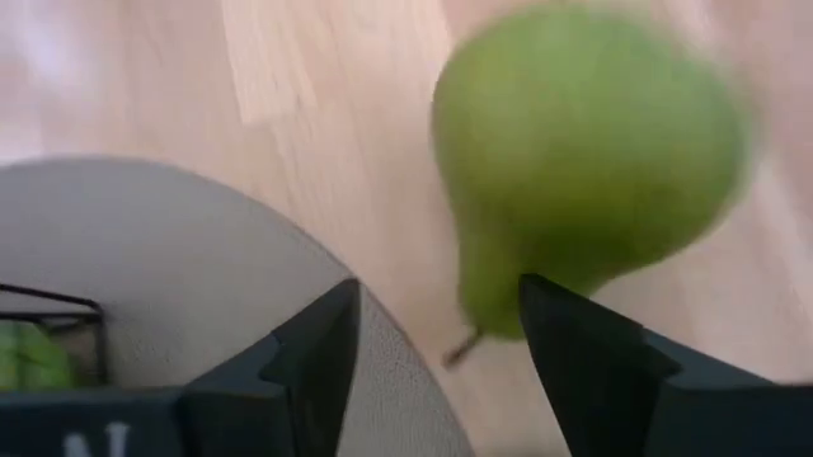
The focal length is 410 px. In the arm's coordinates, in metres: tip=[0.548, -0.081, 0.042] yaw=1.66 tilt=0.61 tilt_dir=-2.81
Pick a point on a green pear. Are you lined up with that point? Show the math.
Green pear: pixel (578, 151)
Going straight down, the gripper lands at: (448, 305)
Offset right in the picture: about 0.033 m
Offset up in the picture: about 0.029 m
Picture right, in the arm's axes = (cos(yaw), sin(yaw)) = (cos(1.66), sin(1.66)) = (-0.089, 0.996)
Picture up, in the arm's axes = (-sin(yaw), cos(yaw)) = (-0.996, -0.089)
Move = offset right * picture right + offset up * picture up = 0.033 * (-0.089, 0.996) + 0.029 * (-0.996, -0.089) = (-0.032, 0.030) m
Target = tip + move = (0.548, -0.081) + (-0.032, 0.030) = (0.516, -0.051) m
Distance to move = sqrt((-0.032)^2 + 0.030^2) = 0.044 m
Lined up (within 0.02 m)? 0.044 >= 0.02, so no
